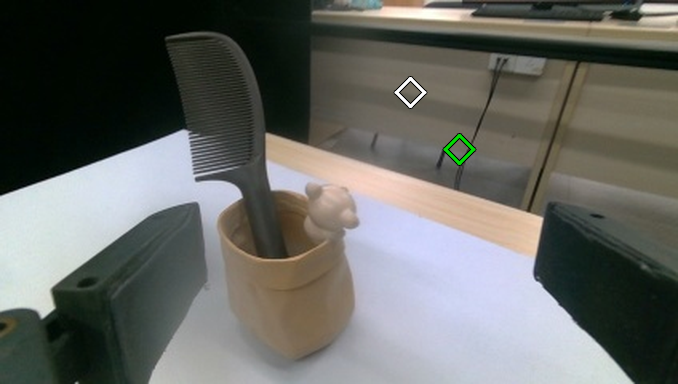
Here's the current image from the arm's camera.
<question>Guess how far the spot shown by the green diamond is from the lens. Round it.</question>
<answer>145 cm from the camera.</answer>
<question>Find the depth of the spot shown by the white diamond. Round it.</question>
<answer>Somewhere near 146 cm.</answer>
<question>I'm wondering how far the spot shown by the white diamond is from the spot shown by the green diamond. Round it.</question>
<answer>The distance is about 32 cm.</answer>
